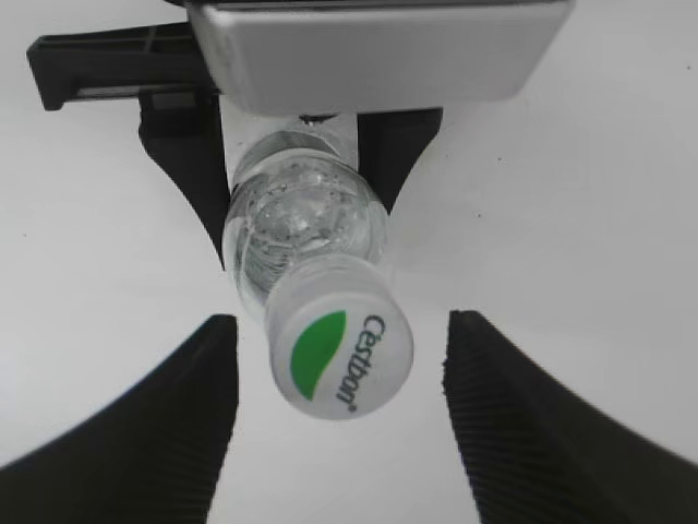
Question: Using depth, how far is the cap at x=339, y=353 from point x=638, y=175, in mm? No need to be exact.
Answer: 268

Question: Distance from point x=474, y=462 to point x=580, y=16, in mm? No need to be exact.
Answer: 255

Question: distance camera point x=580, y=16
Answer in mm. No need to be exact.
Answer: 279

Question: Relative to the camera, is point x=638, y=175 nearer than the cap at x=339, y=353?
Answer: no

